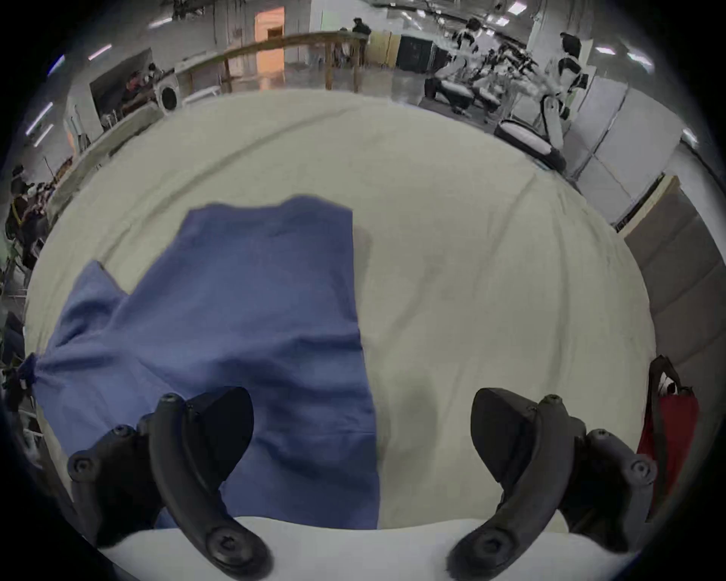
Between the spot at pixel (176, 336) and the spot at pixel (275, 272), how far is it, in mm? Number only. -> 92
Which sits in front relative to the camera, the spot at pixel (176, 336) or the spot at pixel (516, 222)? -> spot at pixel (176, 336)
Which is the more faraway one, the spot at pixel (533, 259) or the spot at pixel (275, 272)? -> spot at pixel (533, 259)
When you look at this photo, can you tell me which of the two, the spot at pixel (421, 365) or the spot at pixel (410, 236), is positioned farther away from the camera that took it? -> spot at pixel (410, 236)
